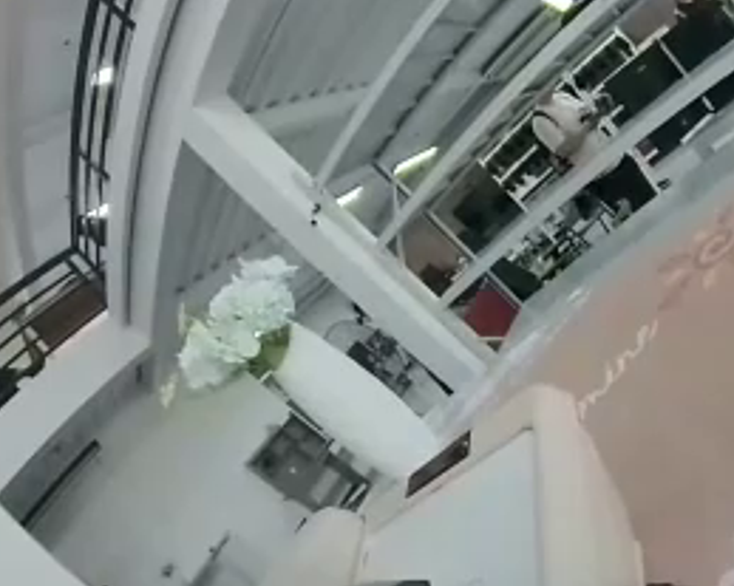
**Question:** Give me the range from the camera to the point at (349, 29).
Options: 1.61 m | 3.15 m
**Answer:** 3.15 m

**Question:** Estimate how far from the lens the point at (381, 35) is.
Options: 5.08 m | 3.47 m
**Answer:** 3.47 m

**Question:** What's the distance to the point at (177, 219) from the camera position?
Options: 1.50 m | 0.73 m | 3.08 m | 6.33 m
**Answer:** 3.08 m

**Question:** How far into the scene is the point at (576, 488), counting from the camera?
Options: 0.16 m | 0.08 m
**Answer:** 0.08 m

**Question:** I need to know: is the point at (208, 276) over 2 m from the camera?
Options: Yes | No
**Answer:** Yes

